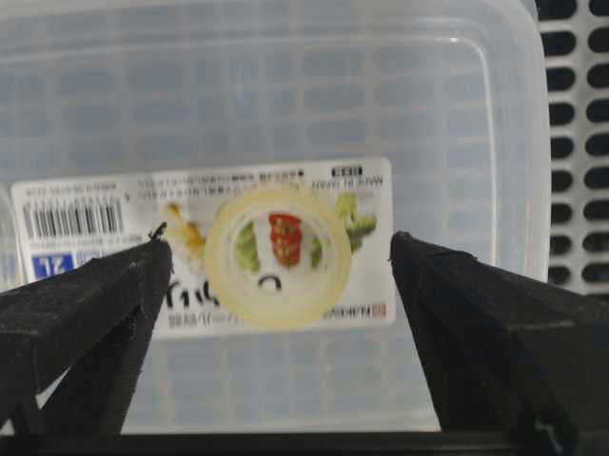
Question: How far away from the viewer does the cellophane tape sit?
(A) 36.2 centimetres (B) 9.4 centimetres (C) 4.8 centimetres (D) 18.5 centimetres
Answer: (D)

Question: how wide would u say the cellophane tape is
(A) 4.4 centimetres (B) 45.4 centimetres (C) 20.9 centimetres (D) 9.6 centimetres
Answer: (A)

